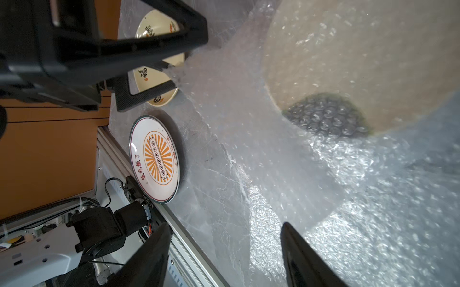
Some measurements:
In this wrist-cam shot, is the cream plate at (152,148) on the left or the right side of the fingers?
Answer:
Compared with the jaws, the cream plate at (152,148) is off to the left.
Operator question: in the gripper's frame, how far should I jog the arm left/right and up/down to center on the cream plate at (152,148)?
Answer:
The alignment correction needed for the cream plate at (152,148) in the end effector's frame is 16.7 centimeters to the left and 8.9 centimeters down.
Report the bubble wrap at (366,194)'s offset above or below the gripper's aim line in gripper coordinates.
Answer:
For the arm to point straight at the bubble wrap at (366,194), its up/down shift in the gripper's frame is 3.1 centimeters down.
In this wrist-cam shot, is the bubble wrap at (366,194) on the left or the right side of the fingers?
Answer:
Compared with the jaws, the bubble wrap at (366,194) is off to the right.
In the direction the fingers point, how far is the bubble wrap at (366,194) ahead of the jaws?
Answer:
For the fingertips to be even with the bubble wrap at (366,194), the arm must advance 6.3 centimeters.
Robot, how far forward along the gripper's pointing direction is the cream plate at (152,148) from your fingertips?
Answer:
The approach-axis offset between the TCP and the cream plate at (152,148) is 25.3 centimeters.
